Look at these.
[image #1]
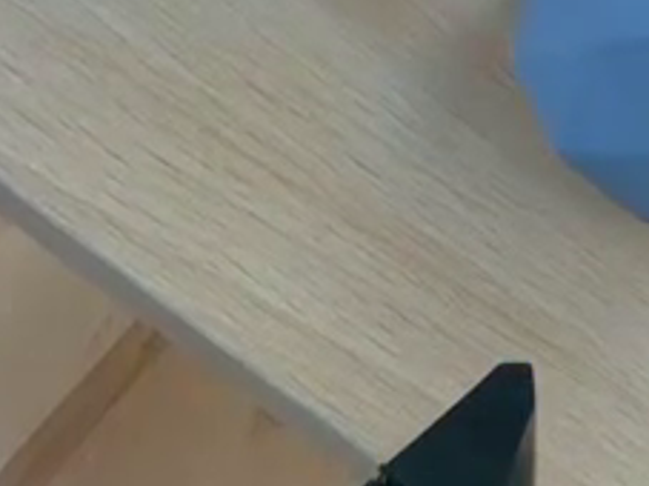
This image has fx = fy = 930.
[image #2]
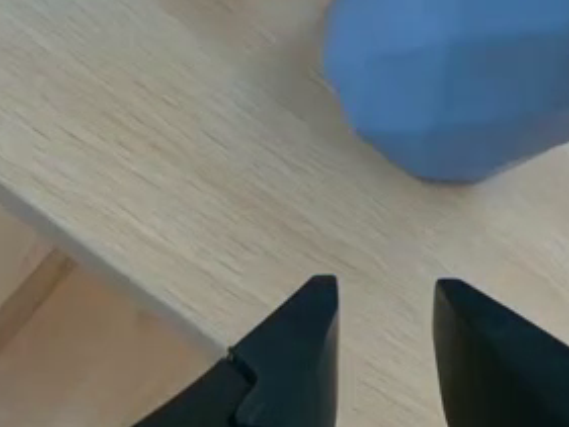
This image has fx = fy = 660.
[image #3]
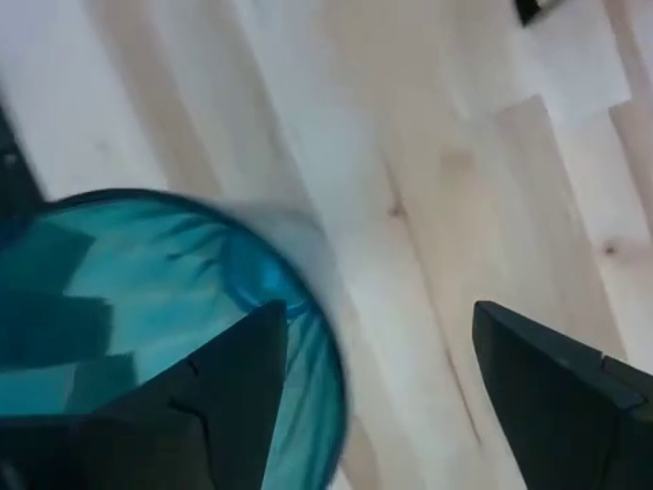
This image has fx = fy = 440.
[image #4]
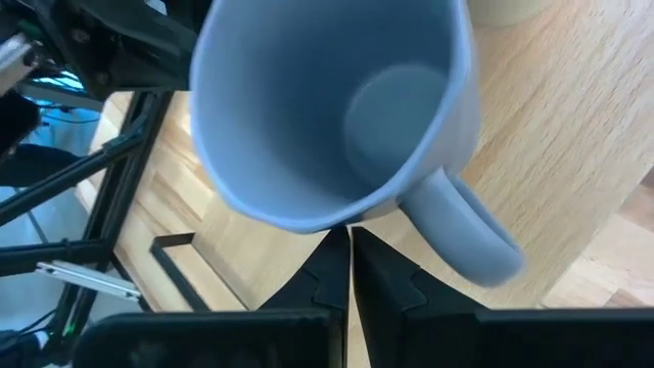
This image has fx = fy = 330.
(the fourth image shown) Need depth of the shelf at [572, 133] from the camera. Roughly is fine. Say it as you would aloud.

one hundred thirty-seven millimetres

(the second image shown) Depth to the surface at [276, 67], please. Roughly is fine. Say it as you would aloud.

one hundred seventy-three millimetres

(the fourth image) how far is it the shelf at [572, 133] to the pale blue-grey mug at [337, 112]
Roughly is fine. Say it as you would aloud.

one hundred three millimetres

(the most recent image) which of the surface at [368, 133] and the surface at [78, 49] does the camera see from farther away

the surface at [368, 133]

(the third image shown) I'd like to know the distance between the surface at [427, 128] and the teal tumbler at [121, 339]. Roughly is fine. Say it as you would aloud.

two hundred ten millimetres

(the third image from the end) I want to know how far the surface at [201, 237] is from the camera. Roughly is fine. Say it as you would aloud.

one hundred forty-eight millimetres

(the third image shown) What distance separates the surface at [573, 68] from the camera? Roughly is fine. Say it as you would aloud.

two hundred twenty-two millimetres

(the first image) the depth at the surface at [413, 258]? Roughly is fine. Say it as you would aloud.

one hundred fifty-five millimetres

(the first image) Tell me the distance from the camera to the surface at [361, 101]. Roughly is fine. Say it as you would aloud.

one hundred sixty-three millimetres

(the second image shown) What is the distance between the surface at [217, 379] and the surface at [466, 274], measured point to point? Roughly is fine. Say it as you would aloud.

one hundred nineteen millimetres

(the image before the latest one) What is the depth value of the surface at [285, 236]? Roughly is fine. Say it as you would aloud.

two hundred forty-nine millimetres

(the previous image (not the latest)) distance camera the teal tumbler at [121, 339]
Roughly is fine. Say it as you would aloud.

two hundred sixty-one millimetres

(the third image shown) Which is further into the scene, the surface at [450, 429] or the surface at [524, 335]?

the surface at [450, 429]

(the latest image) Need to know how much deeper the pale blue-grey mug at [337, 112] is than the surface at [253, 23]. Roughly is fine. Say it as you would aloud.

fifty-three millimetres

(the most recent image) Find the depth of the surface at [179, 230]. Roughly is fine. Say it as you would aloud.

four hundred ninety-seven millimetres

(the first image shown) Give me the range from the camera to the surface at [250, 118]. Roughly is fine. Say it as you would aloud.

one hundred fifty-six millimetres

